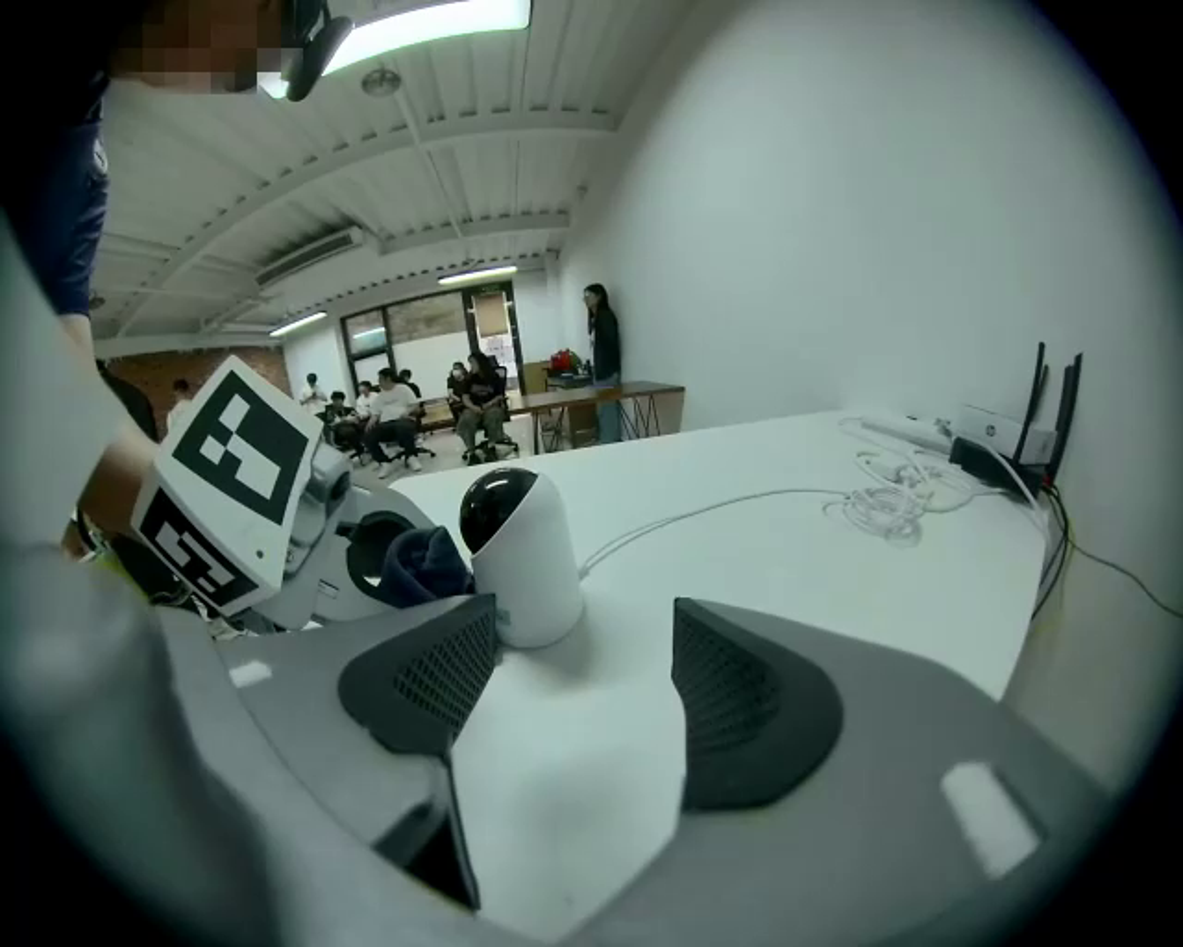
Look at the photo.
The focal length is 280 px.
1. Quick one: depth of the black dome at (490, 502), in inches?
6.0 in
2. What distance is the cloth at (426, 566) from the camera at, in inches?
6.1 in
